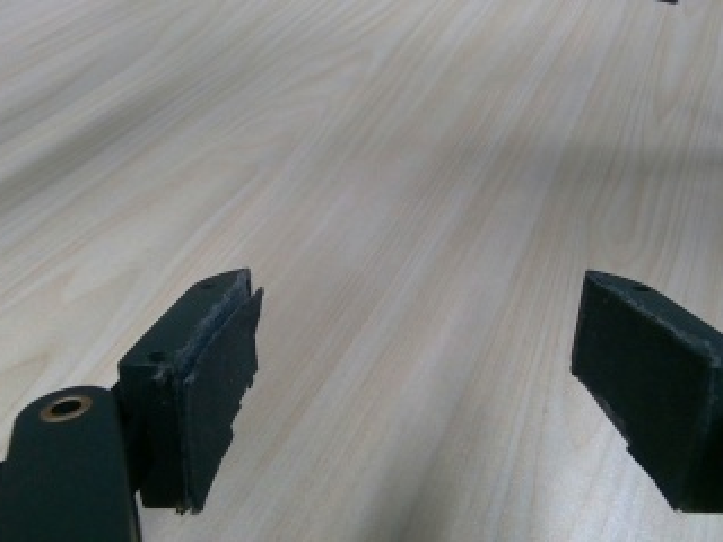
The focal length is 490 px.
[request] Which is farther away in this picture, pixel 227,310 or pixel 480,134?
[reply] pixel 480,134
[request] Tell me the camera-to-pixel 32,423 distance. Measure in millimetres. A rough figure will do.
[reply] 63 millimetres
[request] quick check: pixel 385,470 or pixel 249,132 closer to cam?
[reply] pixel 385,470
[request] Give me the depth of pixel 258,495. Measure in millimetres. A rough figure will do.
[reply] 139 millimetres
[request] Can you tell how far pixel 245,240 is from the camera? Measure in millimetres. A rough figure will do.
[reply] 201 millimetres
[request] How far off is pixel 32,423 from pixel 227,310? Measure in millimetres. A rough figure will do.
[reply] 32 millimetres
